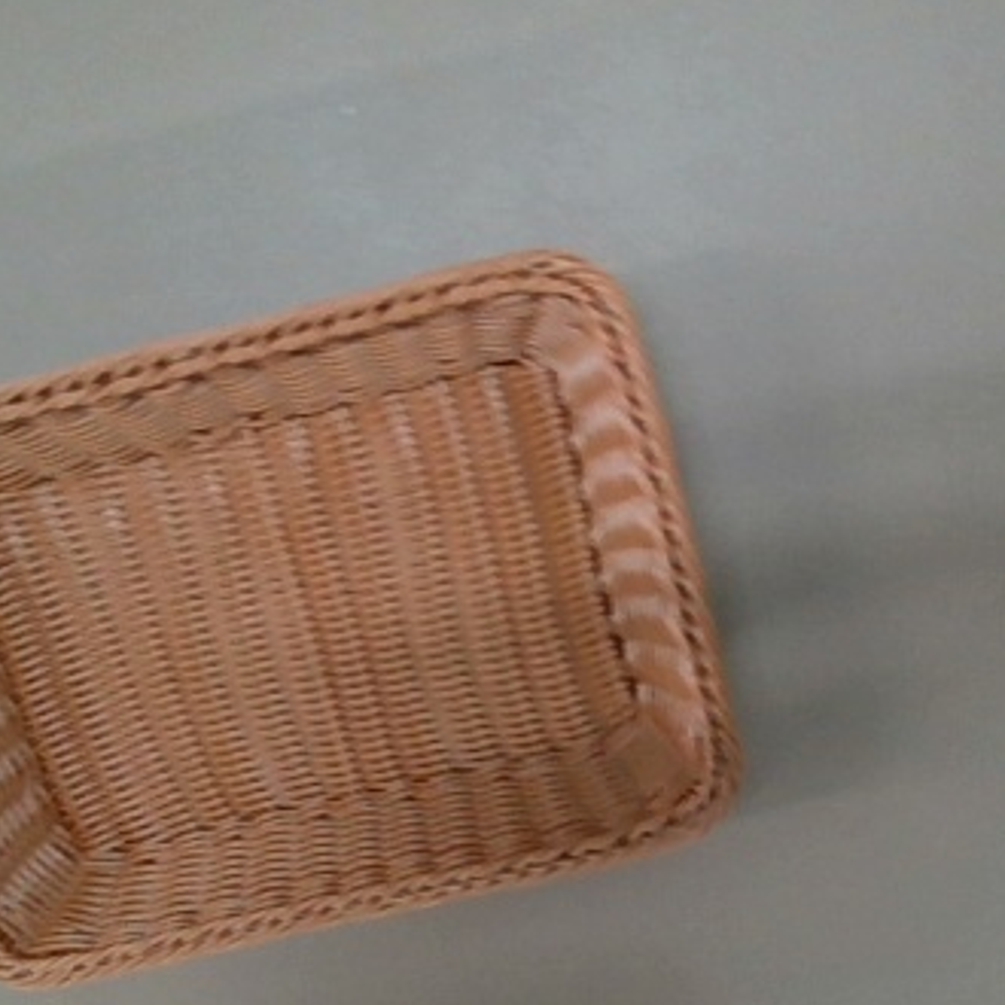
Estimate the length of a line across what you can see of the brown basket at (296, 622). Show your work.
True span ~ 24.4 cm
Edge pixels: (190, 340), (338, 922)
Span in the image = sqrt((338 - 190)**2 + (922 - 340)**2) = 601 px
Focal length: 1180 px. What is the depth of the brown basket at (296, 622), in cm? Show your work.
Depth = focal length * true span / span in the image = 1180 * 24.4 / 601 = 47.9 cm
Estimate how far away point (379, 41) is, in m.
0.480
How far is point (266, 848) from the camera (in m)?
0.533
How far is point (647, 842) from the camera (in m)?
0.492
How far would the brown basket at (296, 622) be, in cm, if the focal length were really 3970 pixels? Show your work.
Depth = focal length * true span / span in the image = 3970 * 24.4 / 601 = 161.2 cm
